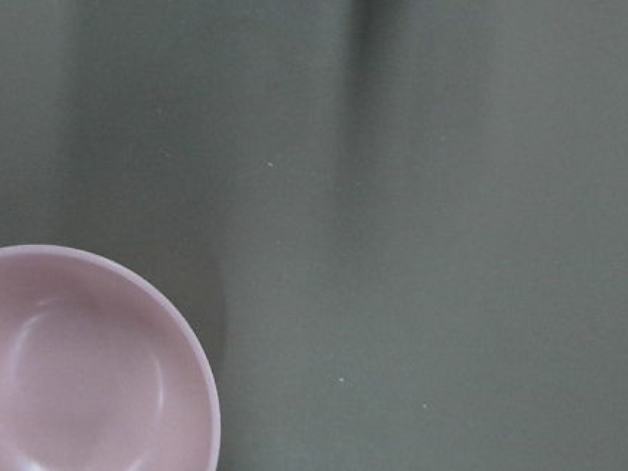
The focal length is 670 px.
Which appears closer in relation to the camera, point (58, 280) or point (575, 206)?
point (58, 280)

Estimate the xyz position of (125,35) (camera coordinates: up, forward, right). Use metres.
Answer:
(0.089, 0.290, -0.083)

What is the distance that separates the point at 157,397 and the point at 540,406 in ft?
0.567

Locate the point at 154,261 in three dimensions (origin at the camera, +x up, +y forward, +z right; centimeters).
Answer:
(-1.2, 29.8, -7.2)

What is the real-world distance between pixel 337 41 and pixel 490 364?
16.1 centimetres

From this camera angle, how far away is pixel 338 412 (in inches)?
12.13

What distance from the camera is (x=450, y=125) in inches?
11.89

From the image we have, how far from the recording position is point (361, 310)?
30.5 centimetres

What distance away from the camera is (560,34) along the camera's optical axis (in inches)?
11.91

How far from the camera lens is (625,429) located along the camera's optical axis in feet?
1.040

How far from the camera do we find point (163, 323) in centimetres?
26.3

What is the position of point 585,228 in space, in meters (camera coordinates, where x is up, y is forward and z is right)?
(0.003, 0.309, 0.121)

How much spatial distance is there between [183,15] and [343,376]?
0.177 metres

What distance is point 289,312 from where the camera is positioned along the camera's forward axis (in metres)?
0.303

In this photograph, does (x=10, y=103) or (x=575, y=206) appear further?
(x=575, y=206)

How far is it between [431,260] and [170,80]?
0.141m

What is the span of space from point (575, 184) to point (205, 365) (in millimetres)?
181

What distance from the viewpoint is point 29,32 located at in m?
0.287

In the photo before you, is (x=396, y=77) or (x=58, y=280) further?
(x=396, y=77)

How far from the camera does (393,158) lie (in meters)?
0.301

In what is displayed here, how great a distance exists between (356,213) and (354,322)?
4.9cm
